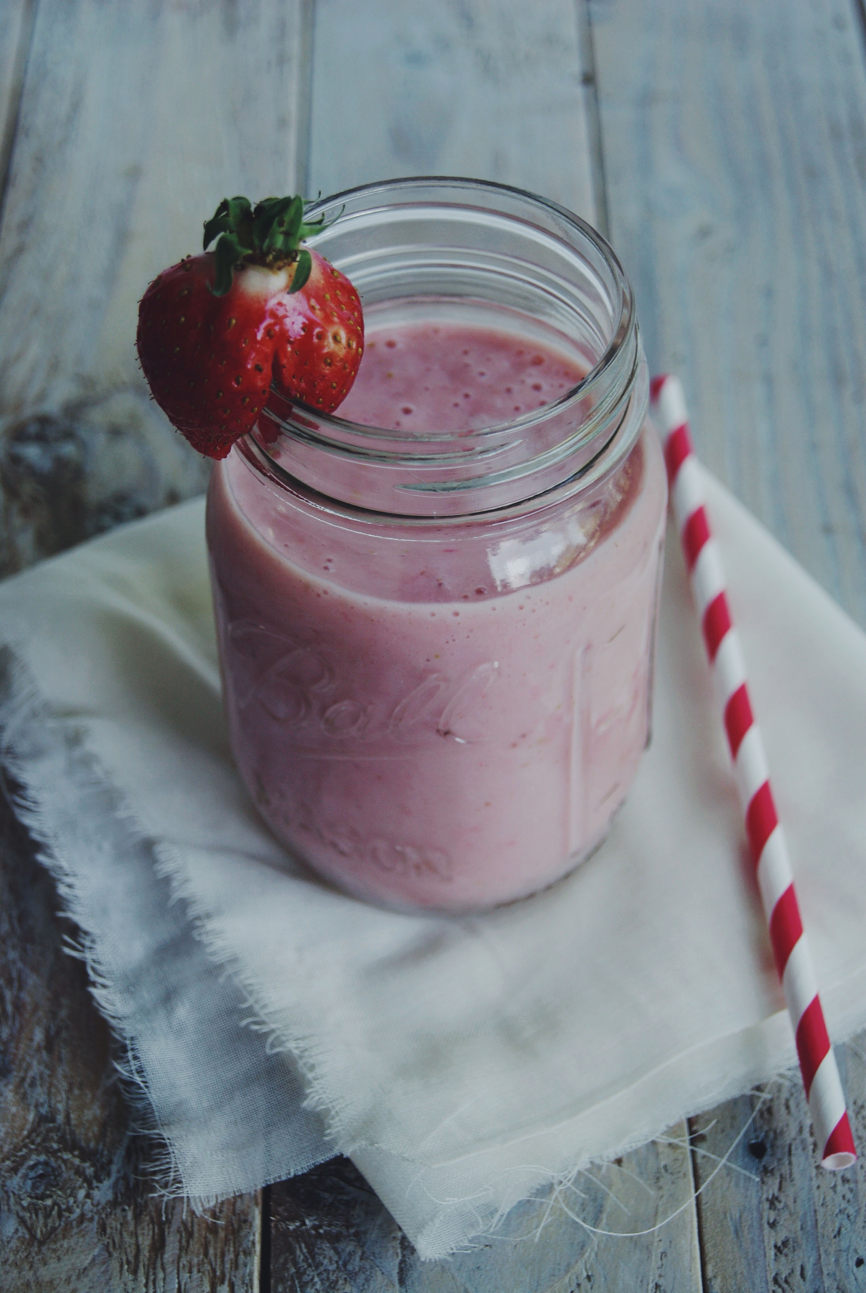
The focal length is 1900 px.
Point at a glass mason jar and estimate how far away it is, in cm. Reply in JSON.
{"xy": [451, 572], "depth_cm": 31.2}
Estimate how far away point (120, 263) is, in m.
0.495
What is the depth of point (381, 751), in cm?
33.0
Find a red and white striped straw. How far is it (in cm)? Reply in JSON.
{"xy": [755, 782], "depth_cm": 37.2}
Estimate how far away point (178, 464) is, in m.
0.456
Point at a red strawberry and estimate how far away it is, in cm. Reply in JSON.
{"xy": [247, 325], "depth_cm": 28.2}
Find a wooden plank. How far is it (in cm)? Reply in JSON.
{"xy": [507, 1255], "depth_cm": 33.4}
